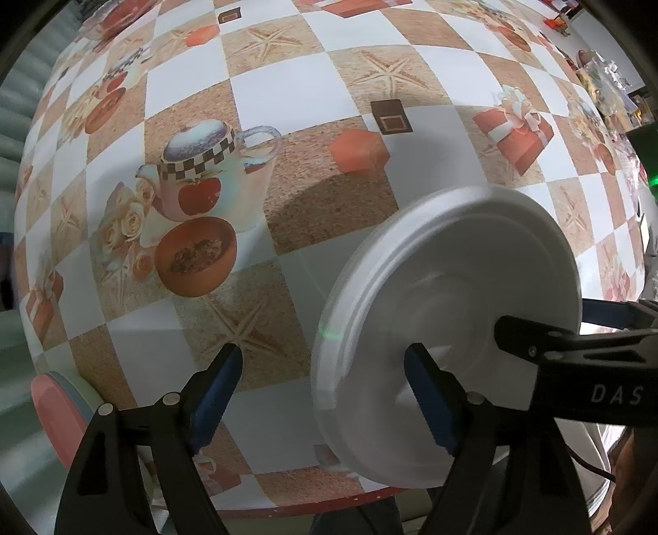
What's the z-distance of the spot at x=426, y=75 from the camera? (Unit: inches)
5.1 inches or so.
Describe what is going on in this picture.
Black gripper jaws are around a white foam plate or bowl at the edge of a table covered with a checkered tablecloth printed with cups, flowers and starfish.
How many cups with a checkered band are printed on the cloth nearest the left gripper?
One
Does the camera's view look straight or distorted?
Distorted, with a wide-angle fisheye curve
Distance between the spot at x=426, y=75 and the patterned tablecloth at x=313, y=136 please
(Unit: inches)
That's roughly 4.1 inches.
